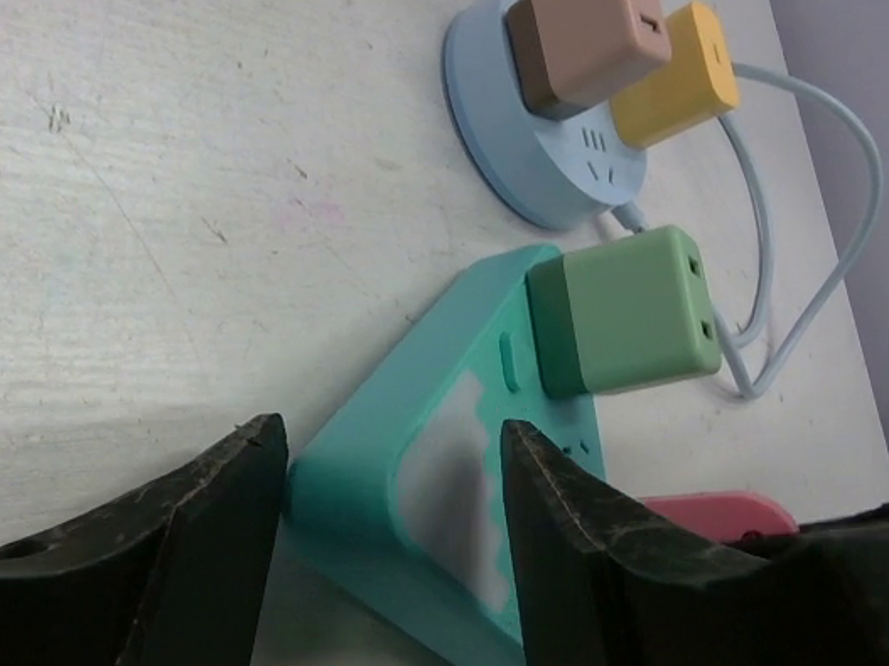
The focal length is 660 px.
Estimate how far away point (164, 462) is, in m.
0.151
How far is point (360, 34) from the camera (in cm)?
22.5
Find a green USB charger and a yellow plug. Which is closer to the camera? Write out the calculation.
Green USB charger: pixel (621, 311), depth ≈ 17.6 cm
Yellow plug: pixel (689, 91), depth ≈ 25.3 cm
Comparison: 17.6 < 25.3
Closer to the camera: green USB charger
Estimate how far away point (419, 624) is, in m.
0.154
